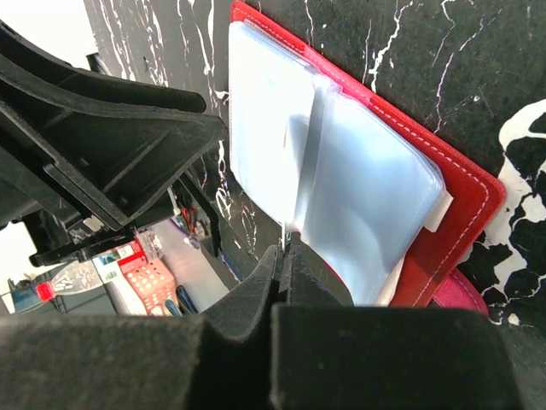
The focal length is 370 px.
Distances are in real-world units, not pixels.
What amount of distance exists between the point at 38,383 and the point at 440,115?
0.393 feet

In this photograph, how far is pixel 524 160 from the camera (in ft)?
0.320

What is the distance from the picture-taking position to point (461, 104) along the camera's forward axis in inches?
4.25

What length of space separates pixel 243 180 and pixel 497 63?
0.163 m

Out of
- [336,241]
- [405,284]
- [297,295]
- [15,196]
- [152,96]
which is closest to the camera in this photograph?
[297,295]

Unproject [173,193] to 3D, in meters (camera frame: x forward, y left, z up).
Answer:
(0.429, 0.111, 0.013)

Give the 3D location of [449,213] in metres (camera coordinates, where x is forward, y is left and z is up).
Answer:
(0.121, -0.060, -0.003)

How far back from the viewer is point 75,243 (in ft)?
1.204

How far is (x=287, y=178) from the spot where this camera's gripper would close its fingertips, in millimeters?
54

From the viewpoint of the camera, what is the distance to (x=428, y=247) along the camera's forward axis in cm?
13.3

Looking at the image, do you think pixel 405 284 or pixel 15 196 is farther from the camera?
pixel 15 196

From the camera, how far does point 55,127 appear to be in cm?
18.2

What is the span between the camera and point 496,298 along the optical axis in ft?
0.401

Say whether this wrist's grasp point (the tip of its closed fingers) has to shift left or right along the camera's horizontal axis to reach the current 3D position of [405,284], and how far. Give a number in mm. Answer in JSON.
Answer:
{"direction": "right", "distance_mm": 51}

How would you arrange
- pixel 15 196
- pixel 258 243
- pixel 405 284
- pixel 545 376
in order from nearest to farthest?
1. pixel 545 376
2. pixel 405 284
3. pixel 15 196
4. pixel 258 243

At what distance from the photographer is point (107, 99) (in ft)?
0.714

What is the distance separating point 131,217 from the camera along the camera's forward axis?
0.692ft

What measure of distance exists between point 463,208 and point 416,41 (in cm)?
5.6

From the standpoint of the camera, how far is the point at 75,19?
564mm

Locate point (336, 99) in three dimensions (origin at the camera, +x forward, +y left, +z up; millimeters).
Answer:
(143, -25, 41)

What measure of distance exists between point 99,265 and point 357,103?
0.723 meters

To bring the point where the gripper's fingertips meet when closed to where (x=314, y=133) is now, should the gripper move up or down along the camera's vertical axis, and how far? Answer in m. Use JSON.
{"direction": "up", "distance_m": 0.050}

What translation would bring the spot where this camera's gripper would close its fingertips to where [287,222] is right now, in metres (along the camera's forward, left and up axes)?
(0.062, -0.004, 0.009)

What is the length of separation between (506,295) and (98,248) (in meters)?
0.367

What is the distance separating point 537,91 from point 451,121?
2.7 cm

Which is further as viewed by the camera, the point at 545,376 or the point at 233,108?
the point at 233,108

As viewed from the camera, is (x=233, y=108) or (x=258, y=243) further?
(x=258, y=243)
